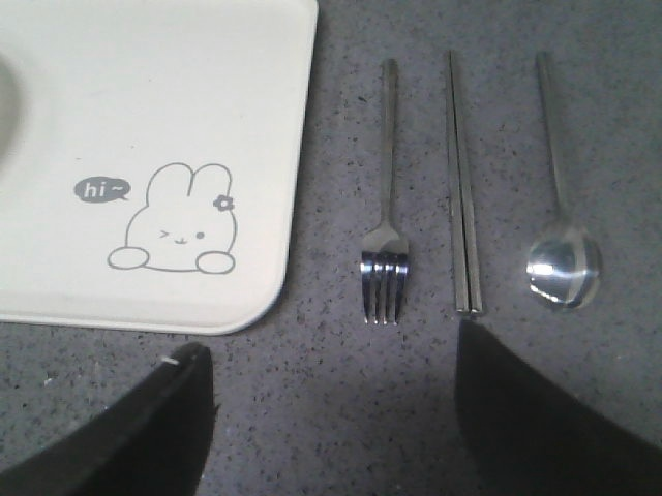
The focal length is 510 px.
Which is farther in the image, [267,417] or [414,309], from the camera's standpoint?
[414,309]

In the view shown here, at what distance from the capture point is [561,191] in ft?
0.924

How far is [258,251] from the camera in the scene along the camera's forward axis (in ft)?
0.895

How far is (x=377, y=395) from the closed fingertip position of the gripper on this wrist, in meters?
0.130

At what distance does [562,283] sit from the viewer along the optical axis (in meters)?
0.261

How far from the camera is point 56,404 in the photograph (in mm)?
240

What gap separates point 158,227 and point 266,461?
13.5 centimetres

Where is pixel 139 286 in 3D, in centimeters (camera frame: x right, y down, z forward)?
(-9.8, 2.6, 26.6)

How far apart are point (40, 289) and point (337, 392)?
162 millimetres

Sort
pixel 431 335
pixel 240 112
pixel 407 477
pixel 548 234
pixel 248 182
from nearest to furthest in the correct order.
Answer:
1. pixel 407 477
2. pixel 431 335
3. pixel 548 234
4. pixel 248 182
5. pixel 240 112

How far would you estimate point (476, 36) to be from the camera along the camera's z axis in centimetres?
35.0

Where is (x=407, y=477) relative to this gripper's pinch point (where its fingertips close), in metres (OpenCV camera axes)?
(0.031, 0.073, 0.105)

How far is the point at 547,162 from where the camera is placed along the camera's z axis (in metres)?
0.298

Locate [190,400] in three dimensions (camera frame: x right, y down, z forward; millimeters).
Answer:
(-26, 32, 99)

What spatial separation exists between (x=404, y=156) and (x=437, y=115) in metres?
0.038

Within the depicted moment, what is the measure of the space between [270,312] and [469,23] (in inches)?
9.71

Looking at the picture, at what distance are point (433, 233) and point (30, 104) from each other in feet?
0.871

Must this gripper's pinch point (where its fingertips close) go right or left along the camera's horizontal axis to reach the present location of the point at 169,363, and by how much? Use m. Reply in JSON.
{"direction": "left", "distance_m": 0.034}

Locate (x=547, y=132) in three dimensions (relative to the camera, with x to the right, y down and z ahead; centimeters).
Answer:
(13.2, -6.2, 30.7)

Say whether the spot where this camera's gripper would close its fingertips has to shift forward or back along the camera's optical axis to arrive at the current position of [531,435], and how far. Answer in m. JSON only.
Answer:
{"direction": "back", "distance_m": 0.036}

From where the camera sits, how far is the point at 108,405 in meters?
0.239

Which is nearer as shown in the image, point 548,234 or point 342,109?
point 548,234

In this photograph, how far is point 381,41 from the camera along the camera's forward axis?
0.350 m

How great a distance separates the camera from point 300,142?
298mm

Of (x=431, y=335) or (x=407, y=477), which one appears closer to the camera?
(x=407, y=477)

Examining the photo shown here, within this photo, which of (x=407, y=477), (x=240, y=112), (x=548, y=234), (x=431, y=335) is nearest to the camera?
(x=407, y=477)

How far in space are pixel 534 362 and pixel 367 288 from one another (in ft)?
0.282
